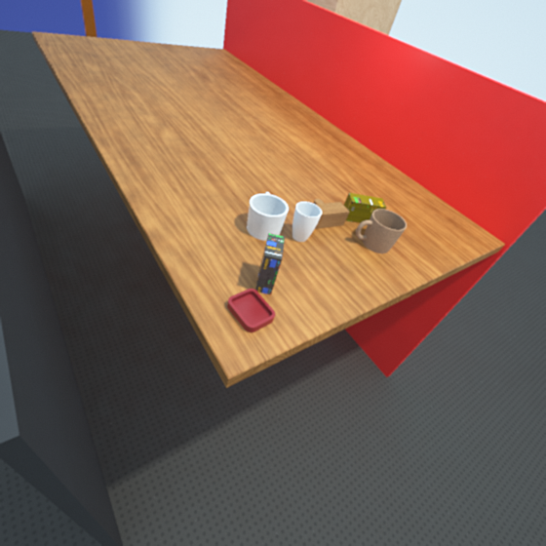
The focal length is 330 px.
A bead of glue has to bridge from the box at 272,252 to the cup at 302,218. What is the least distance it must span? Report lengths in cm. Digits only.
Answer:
11
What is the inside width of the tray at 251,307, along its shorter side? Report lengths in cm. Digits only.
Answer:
5
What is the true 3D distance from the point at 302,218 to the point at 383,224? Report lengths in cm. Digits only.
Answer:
23
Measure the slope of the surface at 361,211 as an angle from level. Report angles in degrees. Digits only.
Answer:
90
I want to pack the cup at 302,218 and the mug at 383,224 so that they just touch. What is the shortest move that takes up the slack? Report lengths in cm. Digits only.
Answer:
9
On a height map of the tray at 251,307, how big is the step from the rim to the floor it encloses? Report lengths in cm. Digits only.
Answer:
1
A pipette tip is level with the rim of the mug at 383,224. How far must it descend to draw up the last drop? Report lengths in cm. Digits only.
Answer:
7
